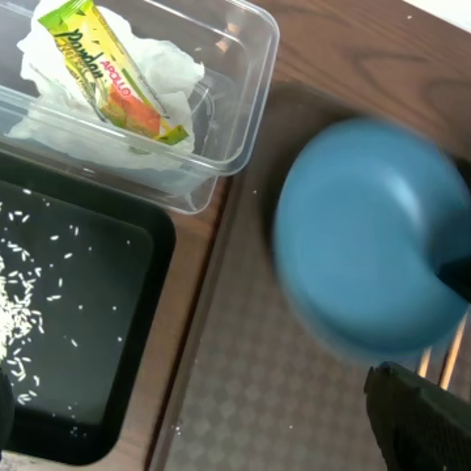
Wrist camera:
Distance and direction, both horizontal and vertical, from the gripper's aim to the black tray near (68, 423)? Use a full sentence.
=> The end effector points straight at the black tray after shifting 87 mm to the left and 190 mm down.
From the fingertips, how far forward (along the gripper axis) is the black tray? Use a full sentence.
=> For the fingertips to be even with the black tray, the arm must advance 149 mm.
